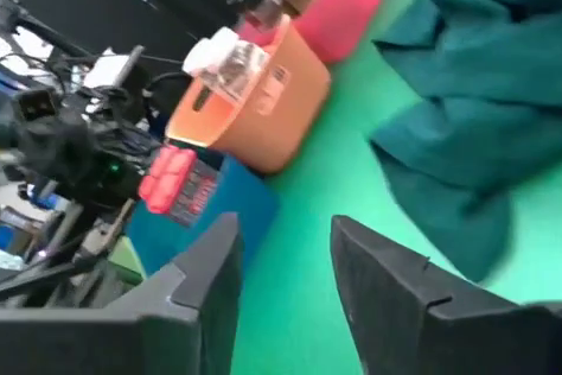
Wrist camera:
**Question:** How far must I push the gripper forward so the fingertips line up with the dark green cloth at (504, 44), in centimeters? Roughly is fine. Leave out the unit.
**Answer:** 9

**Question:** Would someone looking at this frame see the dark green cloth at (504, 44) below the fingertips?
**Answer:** no

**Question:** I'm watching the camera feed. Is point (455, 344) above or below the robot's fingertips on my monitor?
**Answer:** below

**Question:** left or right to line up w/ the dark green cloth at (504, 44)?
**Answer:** right

